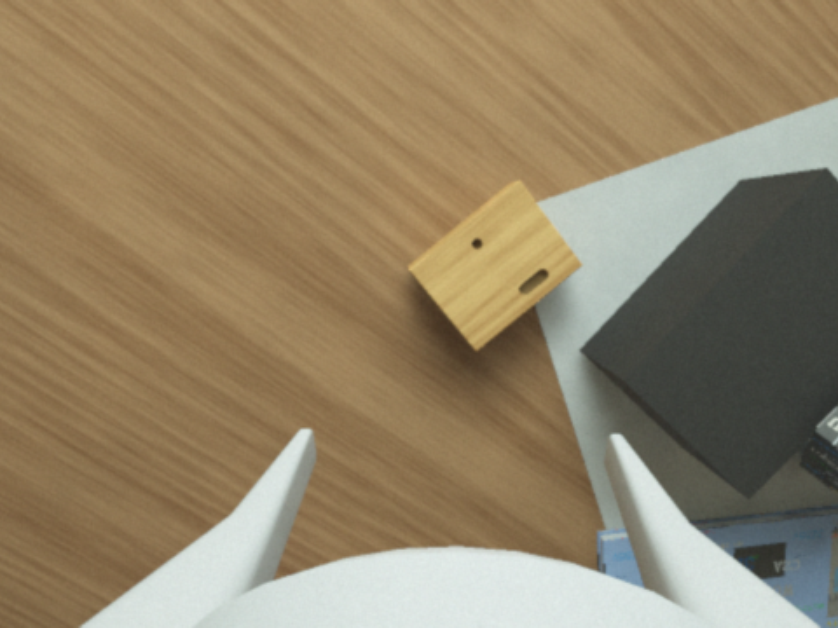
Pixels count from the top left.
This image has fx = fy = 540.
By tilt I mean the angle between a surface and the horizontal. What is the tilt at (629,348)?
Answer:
roughly 90 degrees
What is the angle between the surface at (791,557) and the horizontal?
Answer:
roughly 0 degrees
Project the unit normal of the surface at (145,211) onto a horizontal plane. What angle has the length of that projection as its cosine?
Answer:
roughly 90 degrees
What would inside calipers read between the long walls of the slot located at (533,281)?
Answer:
roughly 0.006 metres
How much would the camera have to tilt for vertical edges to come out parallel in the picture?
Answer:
roughly 81 degrees
